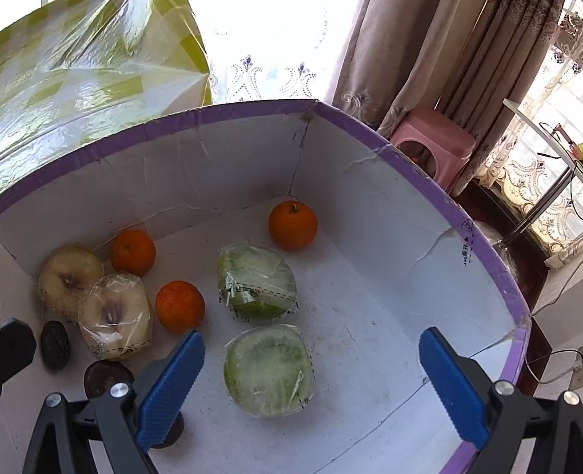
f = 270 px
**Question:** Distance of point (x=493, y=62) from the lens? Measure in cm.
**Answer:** 78.4 centimetres

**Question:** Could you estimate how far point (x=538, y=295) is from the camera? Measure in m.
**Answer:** 0.960 metres

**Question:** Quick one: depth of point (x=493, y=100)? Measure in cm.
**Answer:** 87.6 centimetres

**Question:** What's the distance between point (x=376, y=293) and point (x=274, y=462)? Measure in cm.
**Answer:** 16.7 centimetres

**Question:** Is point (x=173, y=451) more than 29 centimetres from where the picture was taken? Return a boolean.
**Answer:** false

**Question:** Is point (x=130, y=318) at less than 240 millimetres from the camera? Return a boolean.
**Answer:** true

